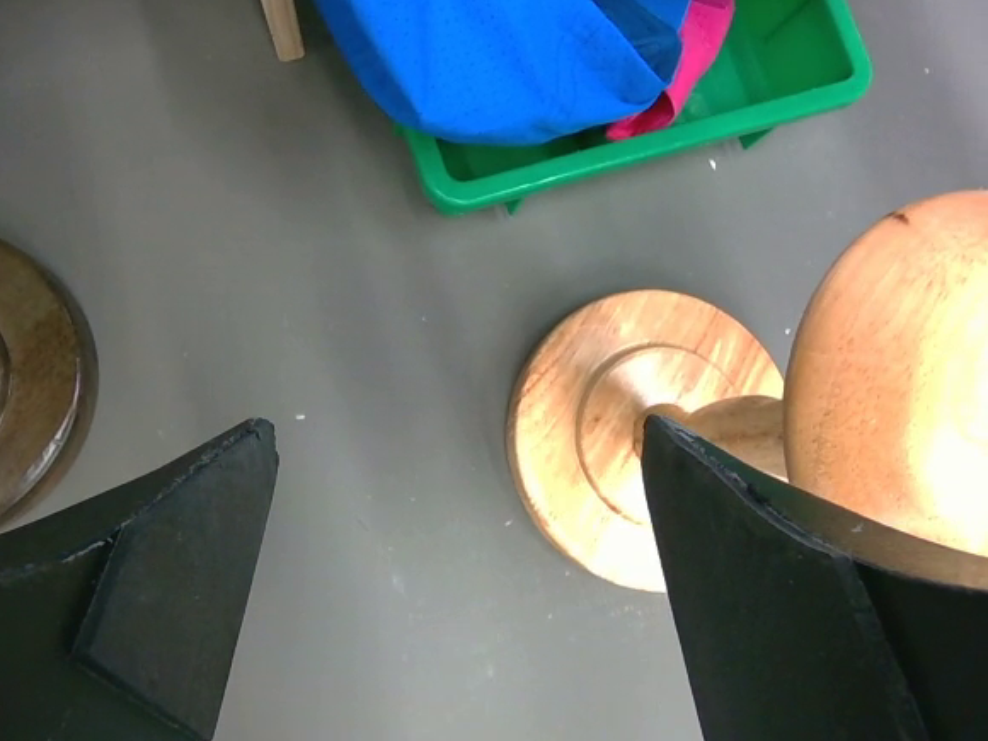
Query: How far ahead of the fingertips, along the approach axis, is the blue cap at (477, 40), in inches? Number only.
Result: 6.4
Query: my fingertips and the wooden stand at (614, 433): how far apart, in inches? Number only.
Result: 7.9
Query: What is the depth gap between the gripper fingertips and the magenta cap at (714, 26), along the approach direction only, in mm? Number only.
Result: 259
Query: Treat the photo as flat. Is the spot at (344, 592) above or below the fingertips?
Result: below
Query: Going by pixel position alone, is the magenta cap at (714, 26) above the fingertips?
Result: yes
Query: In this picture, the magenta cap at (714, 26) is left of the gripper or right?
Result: right
